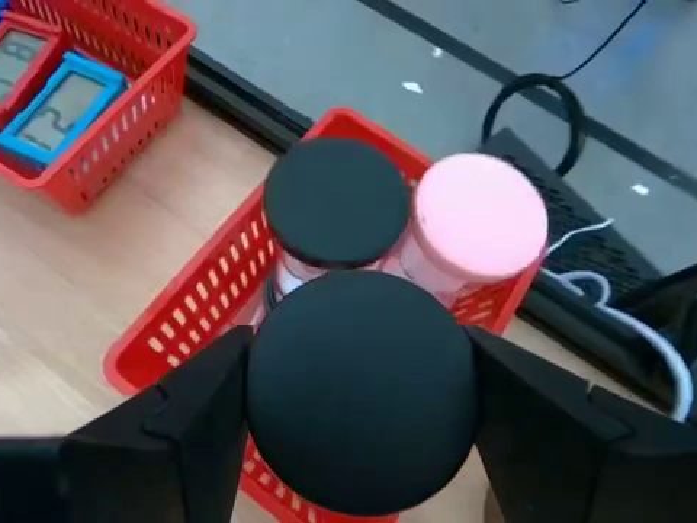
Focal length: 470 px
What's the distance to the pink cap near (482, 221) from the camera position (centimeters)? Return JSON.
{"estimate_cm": 16.1}
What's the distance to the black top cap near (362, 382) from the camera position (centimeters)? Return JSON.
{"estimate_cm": 8.6}
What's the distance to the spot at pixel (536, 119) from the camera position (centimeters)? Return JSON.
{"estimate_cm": 143.3}
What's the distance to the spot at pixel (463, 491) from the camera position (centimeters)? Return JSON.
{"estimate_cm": 22.3}
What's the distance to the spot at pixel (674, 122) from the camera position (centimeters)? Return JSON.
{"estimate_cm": 152.9}
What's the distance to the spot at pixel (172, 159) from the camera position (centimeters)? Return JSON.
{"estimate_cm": 26.1}
